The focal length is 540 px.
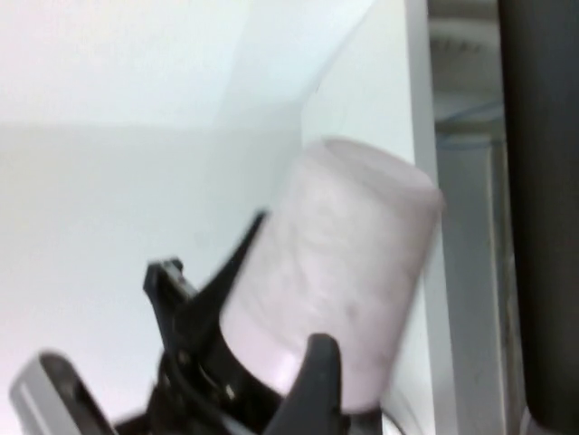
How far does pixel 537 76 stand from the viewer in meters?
0.56

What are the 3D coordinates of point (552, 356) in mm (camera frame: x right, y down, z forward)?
(270, 132, 551)

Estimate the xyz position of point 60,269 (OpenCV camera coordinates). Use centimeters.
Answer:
(-40.6, 8.2, 100.5)

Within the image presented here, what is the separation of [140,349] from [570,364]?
0.74m

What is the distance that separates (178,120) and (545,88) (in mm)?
714

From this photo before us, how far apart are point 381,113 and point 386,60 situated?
0.242 feet

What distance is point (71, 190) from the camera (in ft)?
3.38

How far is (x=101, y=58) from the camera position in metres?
0.85

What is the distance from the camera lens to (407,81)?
0.72m

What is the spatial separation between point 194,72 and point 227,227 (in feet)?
1.08

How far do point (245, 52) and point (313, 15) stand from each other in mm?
128

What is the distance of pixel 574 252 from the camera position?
1.680 feet

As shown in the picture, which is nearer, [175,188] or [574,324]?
[574,324]

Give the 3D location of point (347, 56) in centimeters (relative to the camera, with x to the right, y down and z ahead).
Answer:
(10.7, -27.4, 89.5)

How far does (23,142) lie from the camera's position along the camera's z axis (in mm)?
1018

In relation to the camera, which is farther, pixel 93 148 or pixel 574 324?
pixel 93 148

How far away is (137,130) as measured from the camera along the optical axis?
1.08 meters

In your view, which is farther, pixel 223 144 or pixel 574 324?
pixel 223 144

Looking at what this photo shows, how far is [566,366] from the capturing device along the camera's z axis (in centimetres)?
53.4

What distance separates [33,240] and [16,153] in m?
0.16

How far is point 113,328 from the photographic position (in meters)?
1.02
